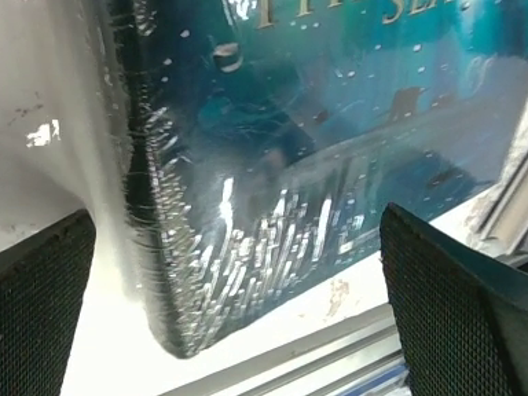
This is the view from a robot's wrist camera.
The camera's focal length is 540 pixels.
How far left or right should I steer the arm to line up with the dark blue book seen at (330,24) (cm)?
Approximately 2.3 cm to the right.
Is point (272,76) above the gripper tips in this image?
Yes.
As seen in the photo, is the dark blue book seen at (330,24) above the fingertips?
Yes.
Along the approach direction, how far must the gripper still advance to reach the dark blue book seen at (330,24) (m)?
Around 0.020 m forward.
